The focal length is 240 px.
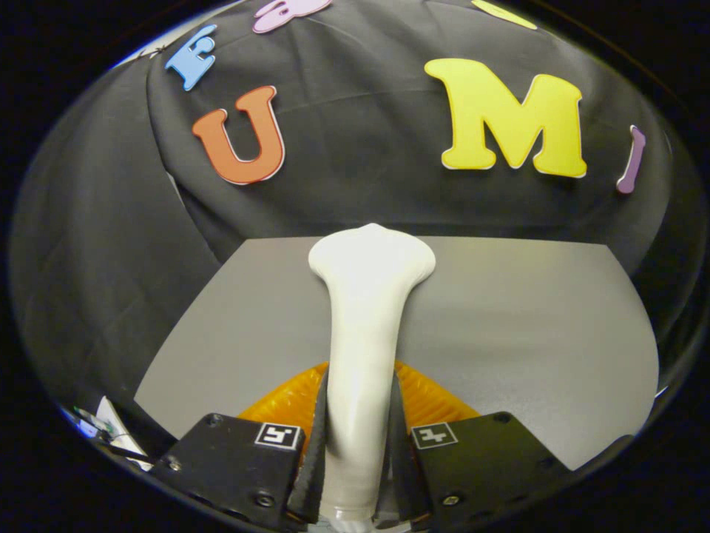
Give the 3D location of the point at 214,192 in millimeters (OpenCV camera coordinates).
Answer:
(-409, -246, 573)

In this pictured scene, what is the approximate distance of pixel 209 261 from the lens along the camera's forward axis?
0.730 m

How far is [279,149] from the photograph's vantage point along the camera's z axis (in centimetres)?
45.8

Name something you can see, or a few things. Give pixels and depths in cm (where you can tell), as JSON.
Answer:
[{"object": "black cloth wall", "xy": [357, 163], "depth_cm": 45.8}, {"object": "white garment steamer", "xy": [367, 311]}, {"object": "grey table", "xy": [535, 333], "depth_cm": 12.9}]

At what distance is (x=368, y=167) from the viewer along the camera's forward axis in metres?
0.461

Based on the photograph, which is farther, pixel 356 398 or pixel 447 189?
pixel 447 189

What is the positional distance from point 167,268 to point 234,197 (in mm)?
346

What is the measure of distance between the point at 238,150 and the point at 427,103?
0.448 meters

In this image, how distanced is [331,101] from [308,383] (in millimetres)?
511

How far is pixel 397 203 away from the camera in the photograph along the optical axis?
0.512 metres

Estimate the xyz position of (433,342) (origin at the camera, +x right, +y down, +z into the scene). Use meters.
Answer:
(0.052, 0.058, 0.146)

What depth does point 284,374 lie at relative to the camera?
0.473ft

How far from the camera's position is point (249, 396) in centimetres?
13.1

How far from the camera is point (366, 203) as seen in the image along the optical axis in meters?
0.526

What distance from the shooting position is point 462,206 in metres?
0.478

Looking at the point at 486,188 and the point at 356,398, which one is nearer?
the point at 356,398

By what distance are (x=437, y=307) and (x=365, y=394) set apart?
96mm

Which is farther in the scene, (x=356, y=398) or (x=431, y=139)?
(x=431, y=139)
